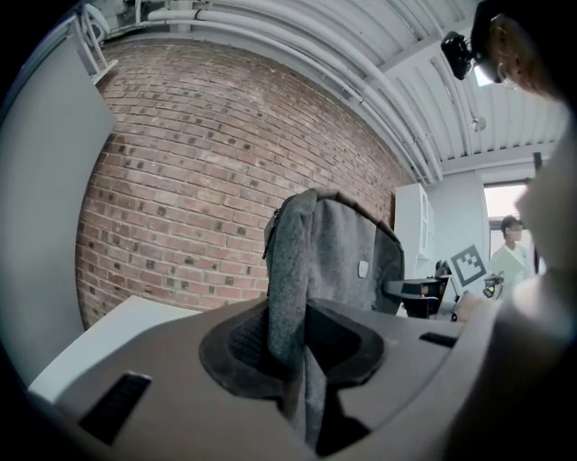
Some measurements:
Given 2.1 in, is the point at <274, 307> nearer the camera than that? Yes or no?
No.
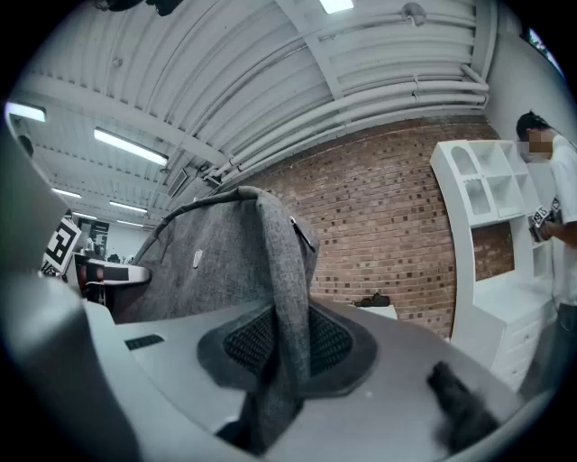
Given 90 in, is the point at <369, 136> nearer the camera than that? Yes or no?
Yes.
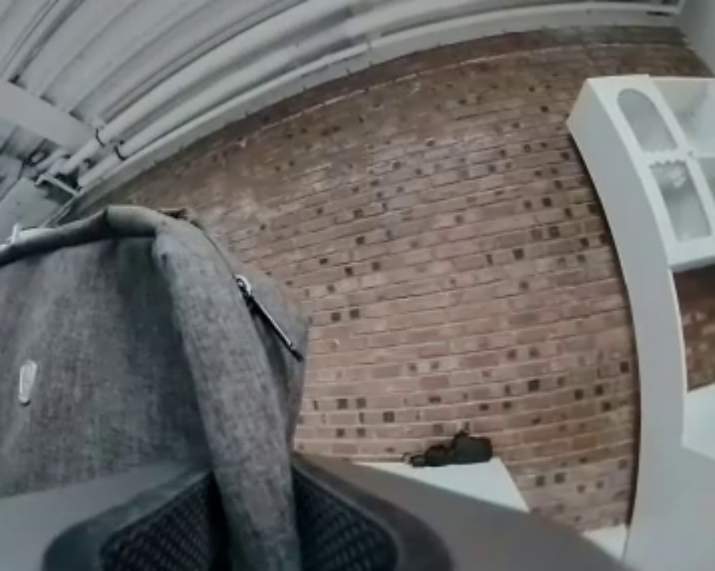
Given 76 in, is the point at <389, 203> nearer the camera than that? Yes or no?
Yes.
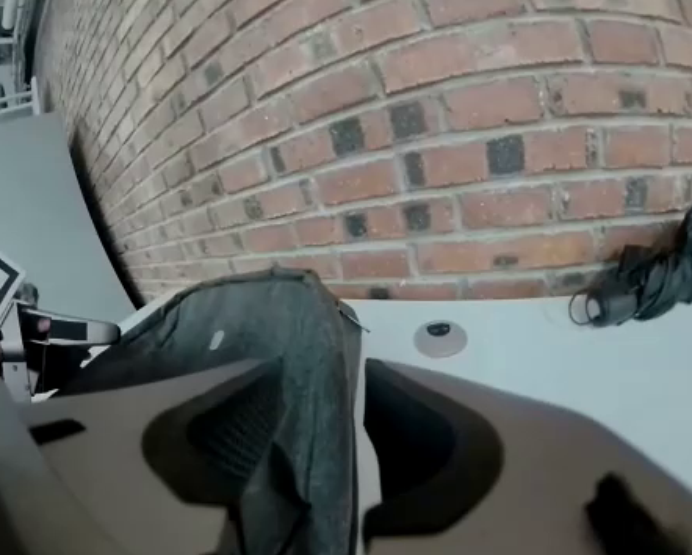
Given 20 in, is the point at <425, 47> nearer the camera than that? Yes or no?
Yes.
